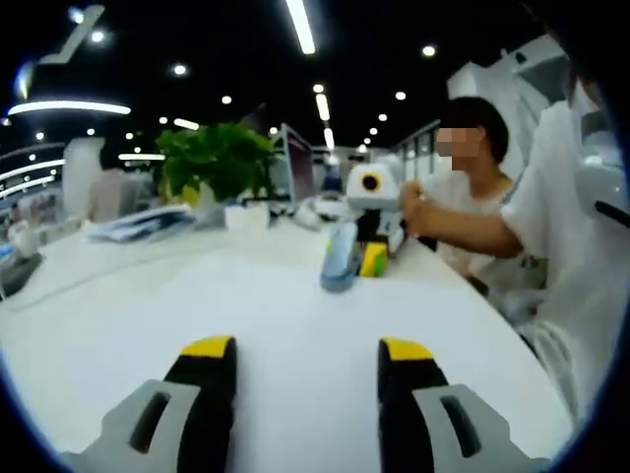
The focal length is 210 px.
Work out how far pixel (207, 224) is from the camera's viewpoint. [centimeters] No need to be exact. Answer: Pixel (207, 224) sits about 47 cm away.
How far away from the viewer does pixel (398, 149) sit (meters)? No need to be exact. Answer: It's roughly 5.27 m from the lens.
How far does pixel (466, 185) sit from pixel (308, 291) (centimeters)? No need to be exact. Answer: I'd say 47 cm.
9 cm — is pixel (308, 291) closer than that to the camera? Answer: no
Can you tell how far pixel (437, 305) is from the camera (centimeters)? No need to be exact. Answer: Close to 17 cm.
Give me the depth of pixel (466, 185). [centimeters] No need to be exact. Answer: I'd say 40 cm.
